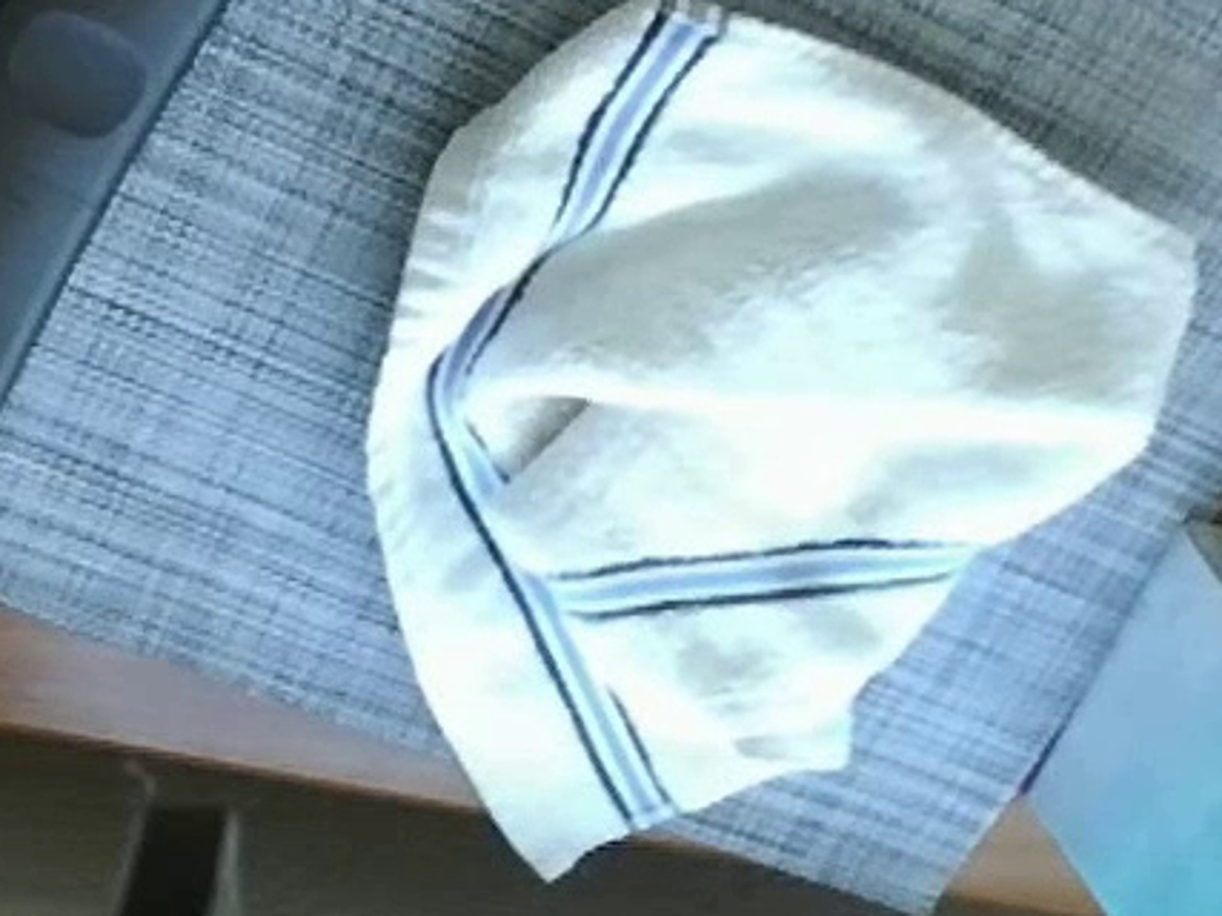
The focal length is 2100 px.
The distance from the camera to the white towel at x=785, y=330 is 0.558 meters.
The white towel at x=785, y=330 measures 0.217 meters across.
